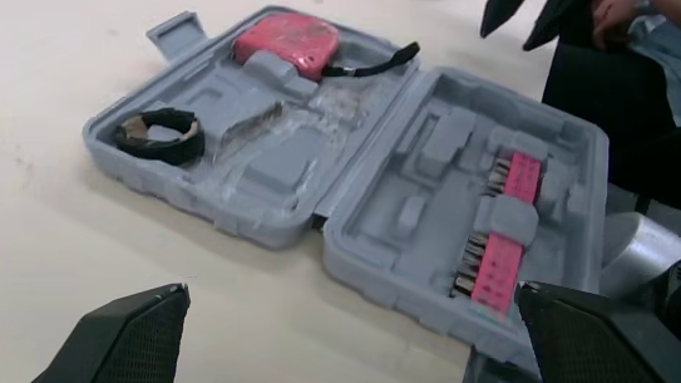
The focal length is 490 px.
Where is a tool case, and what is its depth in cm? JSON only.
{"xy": [385, 157], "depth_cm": 25.6}
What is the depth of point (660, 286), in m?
0.27
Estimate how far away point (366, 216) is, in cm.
23.6
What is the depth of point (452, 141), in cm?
28.0
